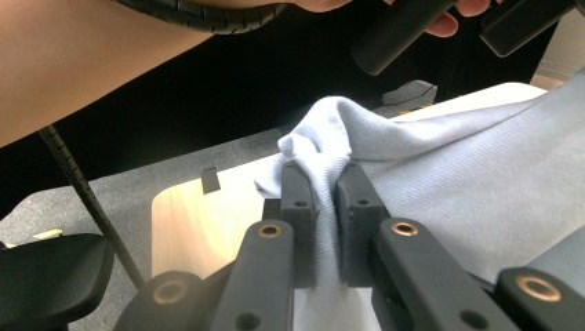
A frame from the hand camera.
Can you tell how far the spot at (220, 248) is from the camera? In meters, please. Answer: 0.290
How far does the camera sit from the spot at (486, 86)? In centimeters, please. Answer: 140.6
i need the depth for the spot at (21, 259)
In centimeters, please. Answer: 27.5
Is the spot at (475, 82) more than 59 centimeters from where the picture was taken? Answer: Yes.
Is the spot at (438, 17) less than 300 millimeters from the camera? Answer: Yes.
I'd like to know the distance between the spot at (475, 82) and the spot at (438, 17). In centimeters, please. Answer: 151.4
